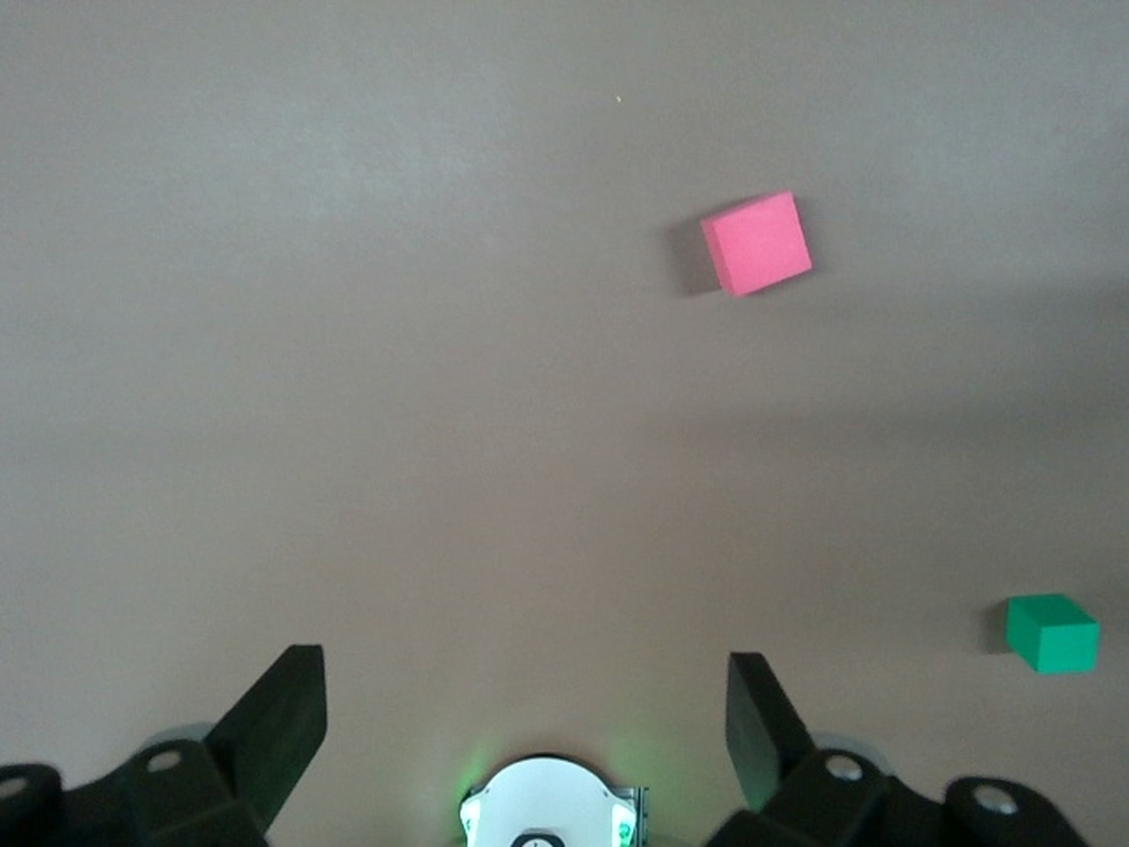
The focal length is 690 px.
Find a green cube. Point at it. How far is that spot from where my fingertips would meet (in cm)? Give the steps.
Where the fingertips would meet: at (527, 689), depth ~ 16.4 cm
Green cube: at (1052, 634), depth ~ 59.9 cm
Ahead = object depth - fingertip depth = 59.9 - 16.4 = 43.5 cm
Right of the fingertips ~ 43.7 cm
Down from the fingertips ~ 11.8 cm
Straight-line distance = sqrt(ahead**2 + right**2 + down**2) = sqrt(43.5**2 + 43.7**2 + 11.8**2) = 62.8 cm
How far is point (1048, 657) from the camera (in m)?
0.61
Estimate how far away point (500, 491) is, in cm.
63.3
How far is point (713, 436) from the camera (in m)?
0.61
